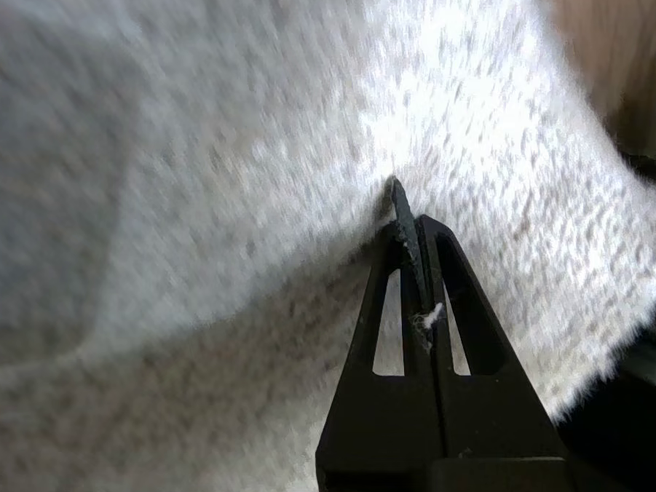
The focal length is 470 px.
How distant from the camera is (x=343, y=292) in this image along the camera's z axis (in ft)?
0.418

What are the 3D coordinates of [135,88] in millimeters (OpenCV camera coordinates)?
(-29, -24, 76)

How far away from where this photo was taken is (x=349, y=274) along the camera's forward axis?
127 mm

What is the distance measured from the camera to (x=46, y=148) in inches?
2.89

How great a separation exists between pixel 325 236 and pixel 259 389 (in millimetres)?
41

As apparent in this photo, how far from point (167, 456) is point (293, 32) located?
9.4 cm

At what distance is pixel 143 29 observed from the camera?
75 millimetres

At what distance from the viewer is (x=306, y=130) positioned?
10.3 centimetres

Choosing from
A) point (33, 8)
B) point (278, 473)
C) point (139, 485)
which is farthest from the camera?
point (278, 473)

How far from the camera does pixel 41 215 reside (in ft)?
0.252

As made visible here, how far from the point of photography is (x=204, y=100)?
0.084 metres

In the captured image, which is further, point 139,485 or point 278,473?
point 278,473

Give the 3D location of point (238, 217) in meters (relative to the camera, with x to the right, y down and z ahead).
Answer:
(-0.018, -0.006, 0.099)

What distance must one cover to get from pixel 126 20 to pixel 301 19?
33 millimetres

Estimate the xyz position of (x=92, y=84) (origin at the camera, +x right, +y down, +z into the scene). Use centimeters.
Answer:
(-3.5, -2.4, 7.4)

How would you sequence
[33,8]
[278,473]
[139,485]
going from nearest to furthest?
[33,8], [139,485], [278,473]

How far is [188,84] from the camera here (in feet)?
0.266

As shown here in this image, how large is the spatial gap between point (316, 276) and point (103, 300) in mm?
50

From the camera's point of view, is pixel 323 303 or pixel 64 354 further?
pixel 323 303

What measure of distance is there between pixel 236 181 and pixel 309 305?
0.134 ft

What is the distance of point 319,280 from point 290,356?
0.069ft

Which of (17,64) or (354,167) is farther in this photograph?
(354,167)

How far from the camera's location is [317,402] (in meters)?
0.130
